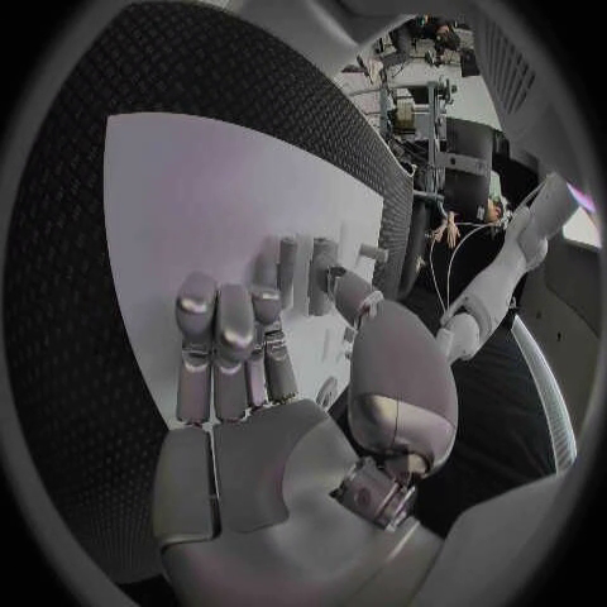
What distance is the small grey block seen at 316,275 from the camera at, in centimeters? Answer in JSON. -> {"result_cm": 15.2}
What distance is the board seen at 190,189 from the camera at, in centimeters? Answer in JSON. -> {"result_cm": 8.3}
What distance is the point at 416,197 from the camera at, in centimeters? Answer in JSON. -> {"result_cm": 92.2}
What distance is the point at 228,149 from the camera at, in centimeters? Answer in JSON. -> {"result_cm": 9.2}
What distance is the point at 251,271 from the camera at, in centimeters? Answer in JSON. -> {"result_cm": 13.2}
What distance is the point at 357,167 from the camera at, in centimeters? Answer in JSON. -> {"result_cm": 20.8}
